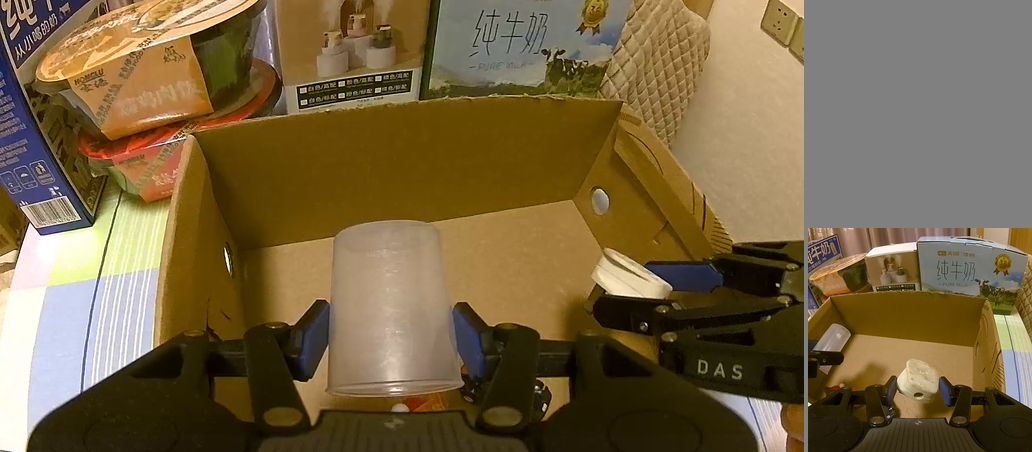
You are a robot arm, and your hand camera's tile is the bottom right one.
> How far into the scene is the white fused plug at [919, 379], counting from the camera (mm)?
123 millimeters.
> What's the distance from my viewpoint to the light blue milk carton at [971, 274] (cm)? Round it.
29 centimeters.
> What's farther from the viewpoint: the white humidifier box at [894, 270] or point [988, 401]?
The white humidifier box at [894, 270].
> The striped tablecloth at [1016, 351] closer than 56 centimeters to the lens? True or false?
True.
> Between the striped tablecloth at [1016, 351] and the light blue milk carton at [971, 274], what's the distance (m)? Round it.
0.21 meters.
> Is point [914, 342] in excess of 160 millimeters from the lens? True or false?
True.
